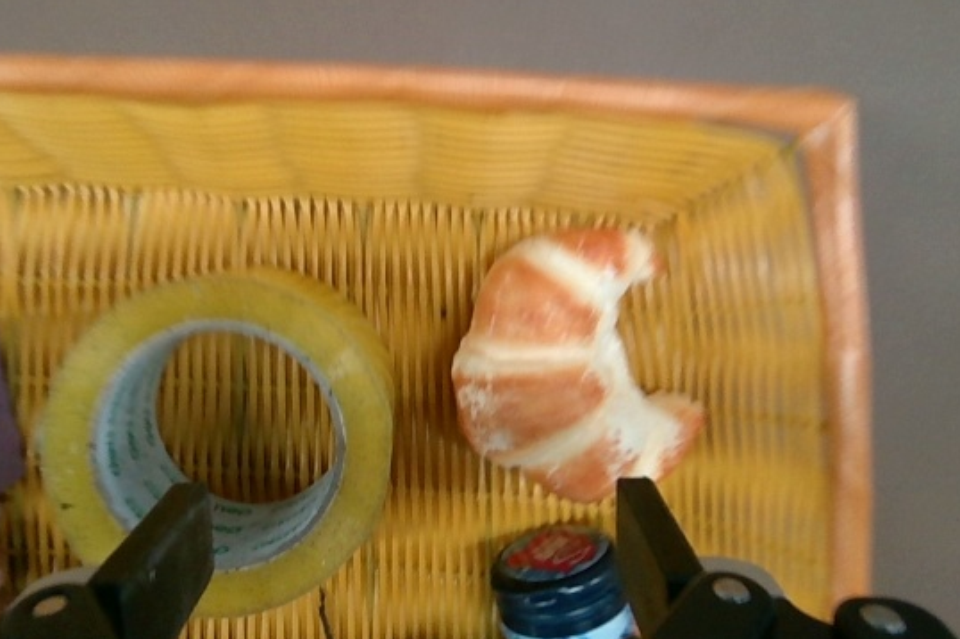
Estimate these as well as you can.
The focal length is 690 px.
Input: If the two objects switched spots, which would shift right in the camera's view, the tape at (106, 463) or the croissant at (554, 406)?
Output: the tape
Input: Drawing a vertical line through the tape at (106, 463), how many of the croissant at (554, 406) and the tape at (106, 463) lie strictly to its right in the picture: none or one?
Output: one
